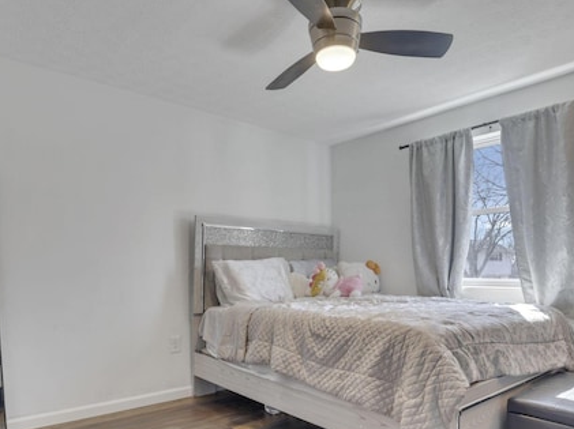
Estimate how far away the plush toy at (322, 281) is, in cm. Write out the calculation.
Endpoints: (320, 262), (320, 295)
True size ≈ 29.8 cm
Apparent size = 295 − 262 = 33 px
Focal length ≈ 420 px
Depth = focal length × true size / apparent size = 420 × 29.8 / 33 = 379.3 cm
